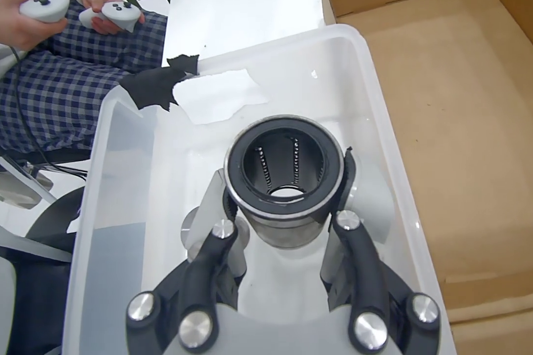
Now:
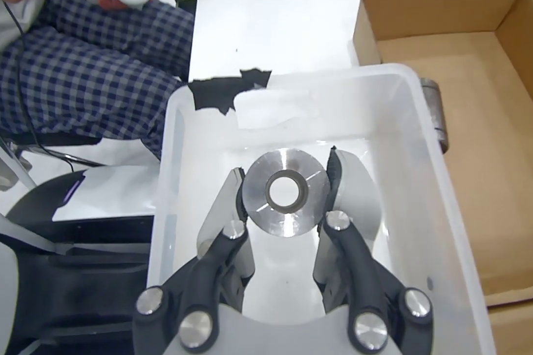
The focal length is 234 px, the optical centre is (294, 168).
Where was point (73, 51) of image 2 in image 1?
[65, 70]
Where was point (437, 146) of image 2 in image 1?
[386, 116]
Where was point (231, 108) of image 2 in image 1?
[173, 103]
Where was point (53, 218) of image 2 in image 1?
[68, 230]
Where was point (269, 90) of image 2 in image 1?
[204, 77]
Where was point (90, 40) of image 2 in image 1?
[84, 58]
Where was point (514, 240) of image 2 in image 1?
[524, 227]
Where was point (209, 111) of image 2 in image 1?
[154, 109]
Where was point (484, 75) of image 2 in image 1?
[478, 35]
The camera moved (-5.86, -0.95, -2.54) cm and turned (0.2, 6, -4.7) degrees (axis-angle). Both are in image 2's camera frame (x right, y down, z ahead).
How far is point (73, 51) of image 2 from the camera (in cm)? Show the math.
Match in image 1: (65, 70)
Lens distortion: too large to triangulate
Depth by eye ≈ 39.0 cm
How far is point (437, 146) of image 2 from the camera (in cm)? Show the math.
Match in image 1: (386, 116)
Lens distortion: small
Corrected for the turn = (386, 116) rotated by (-0.2, -6, 4.7) degrees = (362, 125)
Disparity in x = 362 - 437 = -75 px
Pixels from centre = 362 - 294 = 68 px
Depth = (focal length · move right - pixels from centre · move ahead) / disparity = (234 · (-5.86) - 68 · (-2.54)) / (-75) = (-1371.24 - (-172.72)) / (-75) = -1198.52 / (-75) = 16.0 cm
